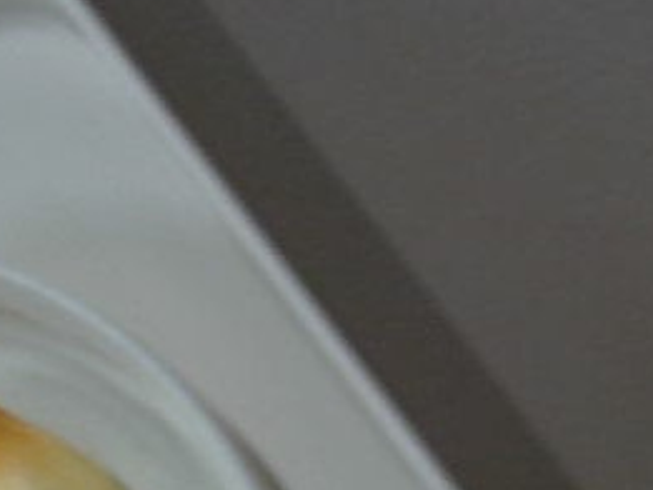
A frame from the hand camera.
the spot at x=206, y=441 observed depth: 9.3 inches
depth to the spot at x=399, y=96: 9.1 inches
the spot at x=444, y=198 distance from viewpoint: 8.9 inches
